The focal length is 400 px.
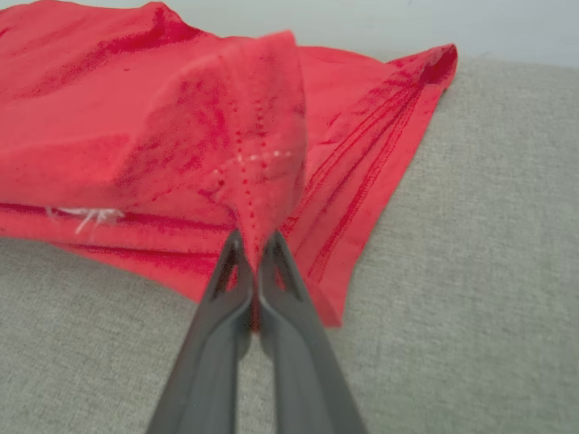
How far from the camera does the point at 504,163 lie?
0.750 feet

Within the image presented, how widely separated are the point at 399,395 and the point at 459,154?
0.460 feet

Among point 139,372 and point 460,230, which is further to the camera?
point 460,230

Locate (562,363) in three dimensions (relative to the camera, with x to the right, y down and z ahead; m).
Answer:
(0.106, 0.057, 0.162)

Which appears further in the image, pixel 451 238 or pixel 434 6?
pixel 434 6

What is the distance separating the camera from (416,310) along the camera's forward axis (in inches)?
6.89

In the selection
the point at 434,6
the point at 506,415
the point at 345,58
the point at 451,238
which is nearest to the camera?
the point at 506,415

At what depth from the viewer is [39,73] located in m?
0.30

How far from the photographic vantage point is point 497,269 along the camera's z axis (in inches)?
7.36

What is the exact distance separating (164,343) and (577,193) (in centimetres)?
21.7

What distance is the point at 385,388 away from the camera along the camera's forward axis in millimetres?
156

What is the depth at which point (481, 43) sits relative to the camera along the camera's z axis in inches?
17.78

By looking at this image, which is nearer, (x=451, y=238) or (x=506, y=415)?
(x=506, y=415)

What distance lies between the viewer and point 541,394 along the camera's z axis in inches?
6.14

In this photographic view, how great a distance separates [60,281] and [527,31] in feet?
1.61

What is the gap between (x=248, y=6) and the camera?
0.47 meters

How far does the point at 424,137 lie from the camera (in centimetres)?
24.5

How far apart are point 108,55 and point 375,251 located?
0.28 m

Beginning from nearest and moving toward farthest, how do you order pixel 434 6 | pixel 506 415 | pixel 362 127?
pixel 506 415 < pixel 362 127 < pixel 434 6

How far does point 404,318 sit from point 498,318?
0.04 meters

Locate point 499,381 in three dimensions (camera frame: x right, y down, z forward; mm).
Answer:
(80, 63, 158)

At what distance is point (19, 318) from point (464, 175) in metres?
0.24

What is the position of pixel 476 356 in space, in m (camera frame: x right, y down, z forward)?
(0.074, 0.055, 0.164)
